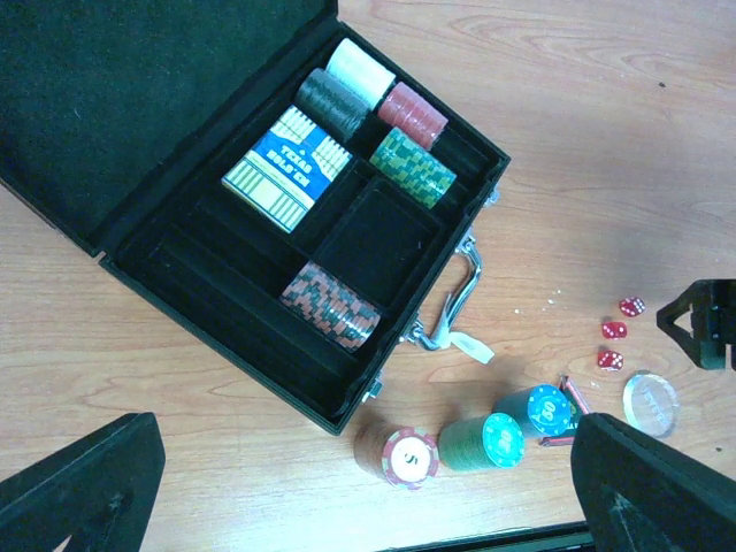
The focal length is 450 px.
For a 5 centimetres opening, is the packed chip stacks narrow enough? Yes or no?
Yes.
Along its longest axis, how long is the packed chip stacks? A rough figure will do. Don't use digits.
Seven centimetres.
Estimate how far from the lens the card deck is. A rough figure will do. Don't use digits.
Thirty-six centimetres.
